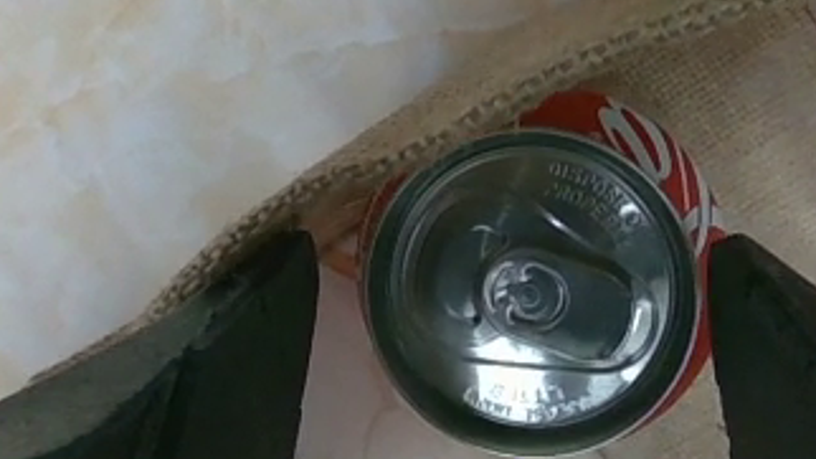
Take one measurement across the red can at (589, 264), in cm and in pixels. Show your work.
True span ~ 6.1 cm
Edges: (388, 372), (712, 199)
Span in the image = sqrt((712 - 388)**2 + (372 - 199)**2) = 367 px
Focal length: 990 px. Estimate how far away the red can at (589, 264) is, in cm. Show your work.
Distance = focal length * true span / span in the image = 990 * 6.1 / 367 = 16.5 cm
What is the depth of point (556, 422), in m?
0.160
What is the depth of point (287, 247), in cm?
13.9
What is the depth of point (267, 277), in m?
0.125
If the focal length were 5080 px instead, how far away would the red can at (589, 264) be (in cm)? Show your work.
Distance = focal length * true span / span in the image = 5080 * 6.1 / 367 = 84.4 cm
